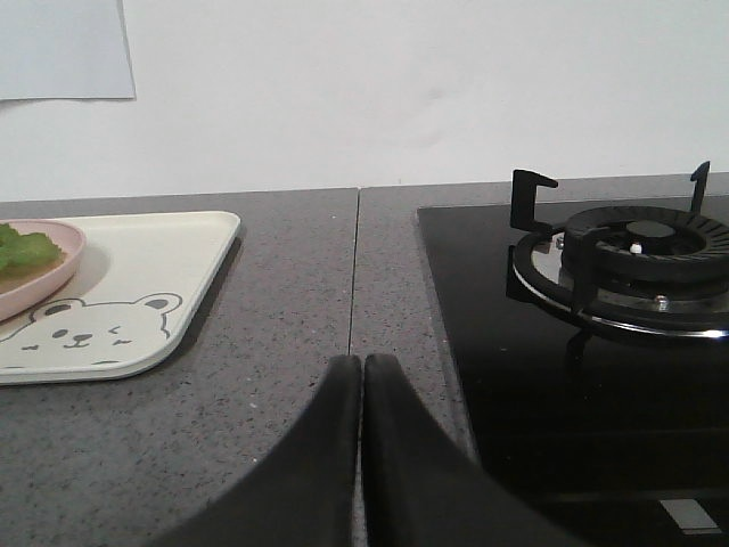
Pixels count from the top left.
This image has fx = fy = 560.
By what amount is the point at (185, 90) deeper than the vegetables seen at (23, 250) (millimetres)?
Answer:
165 millimetres.
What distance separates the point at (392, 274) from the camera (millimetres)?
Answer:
448 millimetres.
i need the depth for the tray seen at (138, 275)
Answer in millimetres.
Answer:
458 millimetres.
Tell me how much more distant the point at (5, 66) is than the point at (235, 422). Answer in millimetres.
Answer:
321 millimetres.
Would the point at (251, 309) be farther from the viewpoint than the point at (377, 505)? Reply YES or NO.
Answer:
YES.
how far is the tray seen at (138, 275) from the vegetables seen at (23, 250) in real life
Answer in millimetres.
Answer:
99 millimetres.
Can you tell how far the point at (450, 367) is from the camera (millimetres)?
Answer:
328 millimetres.
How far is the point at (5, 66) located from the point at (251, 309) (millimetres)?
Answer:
443 millimetres.
